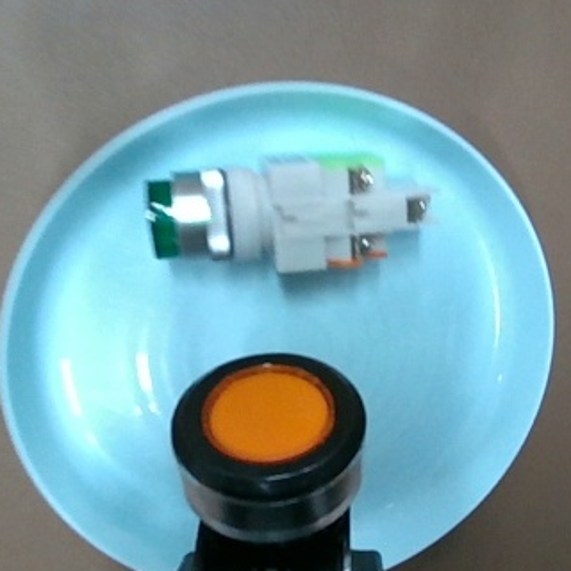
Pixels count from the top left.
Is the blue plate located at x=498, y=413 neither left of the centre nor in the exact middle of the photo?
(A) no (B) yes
B
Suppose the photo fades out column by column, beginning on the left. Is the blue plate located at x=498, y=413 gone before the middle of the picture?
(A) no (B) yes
A
